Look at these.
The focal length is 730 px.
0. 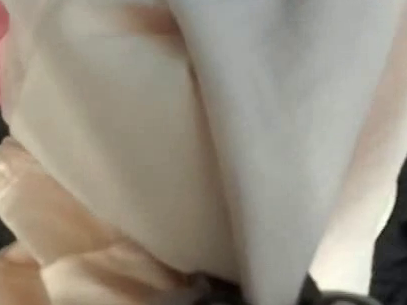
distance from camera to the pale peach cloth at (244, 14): 0.147 m
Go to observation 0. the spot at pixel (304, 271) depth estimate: 0.145 m
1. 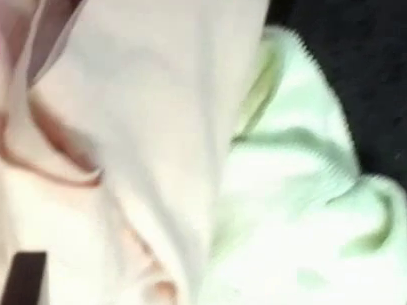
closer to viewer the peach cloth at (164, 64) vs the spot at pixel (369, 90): The peach cloth at (164, 64)
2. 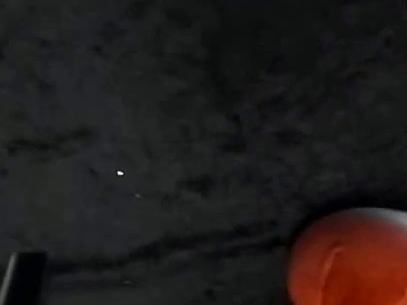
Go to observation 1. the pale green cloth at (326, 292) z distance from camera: 0.368 m
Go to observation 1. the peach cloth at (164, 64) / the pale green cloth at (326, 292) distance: 0.165 m
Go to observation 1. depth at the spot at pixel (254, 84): 0.327 m
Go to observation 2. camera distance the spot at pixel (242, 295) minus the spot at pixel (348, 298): 0.059 m
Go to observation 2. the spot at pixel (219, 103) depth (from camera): 0.398 m
